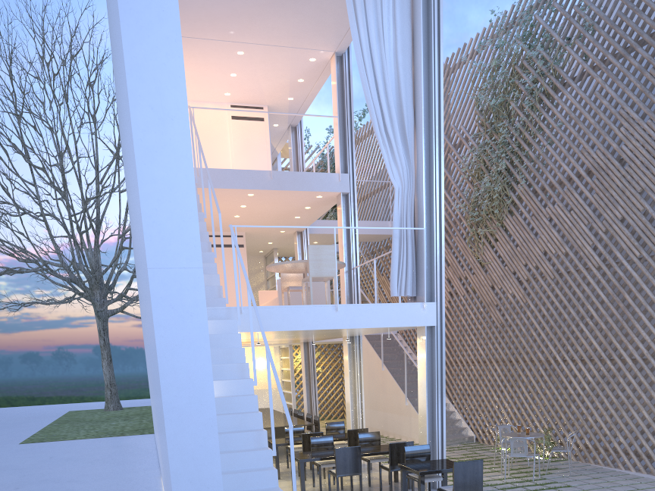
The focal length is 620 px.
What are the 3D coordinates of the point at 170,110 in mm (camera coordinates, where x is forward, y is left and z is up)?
(2469, 529, 417)

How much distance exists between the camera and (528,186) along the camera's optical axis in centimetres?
662

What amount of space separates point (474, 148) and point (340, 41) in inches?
67.2

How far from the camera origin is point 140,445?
26.6 ft

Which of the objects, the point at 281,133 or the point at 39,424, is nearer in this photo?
the point at 281,133

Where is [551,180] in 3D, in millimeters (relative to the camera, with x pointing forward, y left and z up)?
(6227, -2011, 539)

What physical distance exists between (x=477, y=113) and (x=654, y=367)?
11.2 ft

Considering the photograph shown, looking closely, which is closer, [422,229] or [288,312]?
[288,312]

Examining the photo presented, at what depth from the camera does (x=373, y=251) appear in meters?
9.73

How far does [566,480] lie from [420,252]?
209 centimetres

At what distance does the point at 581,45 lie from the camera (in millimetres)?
6095

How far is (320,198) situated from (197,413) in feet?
15.2

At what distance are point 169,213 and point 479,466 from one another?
2.22 meters

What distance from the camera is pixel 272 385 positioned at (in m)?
6.30

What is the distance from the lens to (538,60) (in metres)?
6.61

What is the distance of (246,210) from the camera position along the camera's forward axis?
7.18m

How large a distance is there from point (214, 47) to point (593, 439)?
4.82m

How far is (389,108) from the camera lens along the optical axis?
4.93 meters

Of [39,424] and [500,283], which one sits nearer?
[500,283]

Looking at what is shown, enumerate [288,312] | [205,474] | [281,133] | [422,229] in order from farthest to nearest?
1. [281,133]
2. [422,229]
3. [288,312]
4. [205,474]

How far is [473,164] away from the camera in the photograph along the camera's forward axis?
24.6 feet

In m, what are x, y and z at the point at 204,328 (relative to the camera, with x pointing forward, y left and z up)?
(2.37, 0.45, -0.29)

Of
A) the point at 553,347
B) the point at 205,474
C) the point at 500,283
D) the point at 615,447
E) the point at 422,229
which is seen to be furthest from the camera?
the point at 500,283
